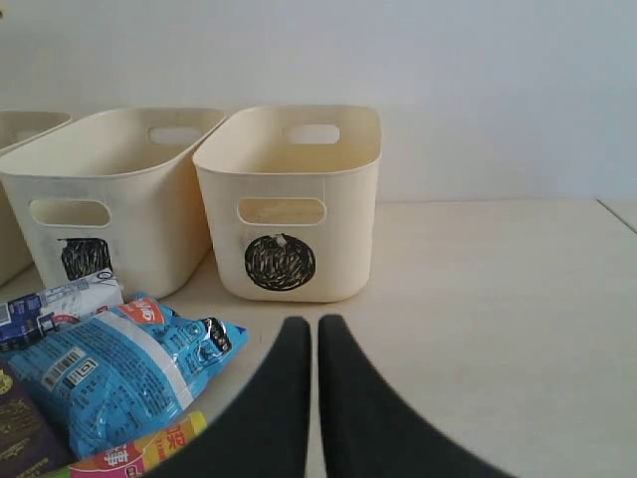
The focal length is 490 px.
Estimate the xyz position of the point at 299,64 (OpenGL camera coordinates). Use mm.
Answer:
(-22, 191, -611)

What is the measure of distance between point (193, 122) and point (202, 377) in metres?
0.38

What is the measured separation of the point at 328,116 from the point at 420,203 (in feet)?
0.61

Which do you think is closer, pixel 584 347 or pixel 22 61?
pixel 584 347

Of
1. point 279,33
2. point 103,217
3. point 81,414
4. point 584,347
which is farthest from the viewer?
point 279,33

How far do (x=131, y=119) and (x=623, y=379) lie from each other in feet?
1.99

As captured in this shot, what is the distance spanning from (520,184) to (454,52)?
208mm

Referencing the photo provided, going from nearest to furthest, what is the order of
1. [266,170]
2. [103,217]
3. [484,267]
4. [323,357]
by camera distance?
1. [323,357]
2. [103,217]
3. [484,267]
4. [266,170]

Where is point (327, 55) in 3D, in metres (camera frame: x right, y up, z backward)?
(0.013, 0.200, -0.603)

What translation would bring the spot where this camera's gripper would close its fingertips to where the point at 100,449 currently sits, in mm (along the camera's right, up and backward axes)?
(-134, -112, -187)

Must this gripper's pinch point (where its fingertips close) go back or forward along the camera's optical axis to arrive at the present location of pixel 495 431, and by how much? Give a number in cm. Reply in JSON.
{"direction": "forward", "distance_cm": 22.8}

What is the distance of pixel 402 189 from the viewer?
688mm

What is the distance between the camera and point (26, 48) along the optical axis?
0.62m

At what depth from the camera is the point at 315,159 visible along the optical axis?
651 mm

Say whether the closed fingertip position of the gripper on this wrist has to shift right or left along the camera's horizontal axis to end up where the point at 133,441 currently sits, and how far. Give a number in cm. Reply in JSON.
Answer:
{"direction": "left", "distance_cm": 11.3}

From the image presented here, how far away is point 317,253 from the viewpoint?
0.45m

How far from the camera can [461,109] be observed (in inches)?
24.73

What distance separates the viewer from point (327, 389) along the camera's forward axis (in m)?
0.09

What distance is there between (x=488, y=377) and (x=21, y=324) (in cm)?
36.6

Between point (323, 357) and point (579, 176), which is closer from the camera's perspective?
point (323, 357)

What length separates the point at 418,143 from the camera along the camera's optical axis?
2.147ft

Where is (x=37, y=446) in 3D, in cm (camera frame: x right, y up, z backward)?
(-17.2, -14.0, -30.3)

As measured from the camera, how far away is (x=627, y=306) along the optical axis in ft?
1.54

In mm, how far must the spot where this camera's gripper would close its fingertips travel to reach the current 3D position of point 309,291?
359

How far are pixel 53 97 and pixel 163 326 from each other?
0.43m

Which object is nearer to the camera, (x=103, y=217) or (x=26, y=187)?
(x=26, y=187)

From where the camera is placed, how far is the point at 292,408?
0.08m
